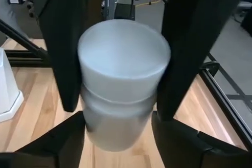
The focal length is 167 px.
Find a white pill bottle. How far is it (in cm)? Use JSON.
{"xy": [120, 87], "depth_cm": 5.8}
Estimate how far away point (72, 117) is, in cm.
9.4
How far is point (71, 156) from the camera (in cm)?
7.7
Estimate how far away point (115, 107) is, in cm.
6.7
